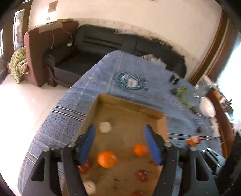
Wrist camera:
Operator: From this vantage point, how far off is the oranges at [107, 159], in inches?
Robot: ~6 in
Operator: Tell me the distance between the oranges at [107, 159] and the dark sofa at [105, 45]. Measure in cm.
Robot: ~135 cm
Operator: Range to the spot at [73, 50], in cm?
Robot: ~111 cm
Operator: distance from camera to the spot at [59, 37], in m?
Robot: ~0.88 m
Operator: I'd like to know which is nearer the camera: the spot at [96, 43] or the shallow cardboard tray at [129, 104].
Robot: the shallow cardboard tray at [129, 104]
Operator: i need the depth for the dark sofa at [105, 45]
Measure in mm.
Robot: ~1129 mm
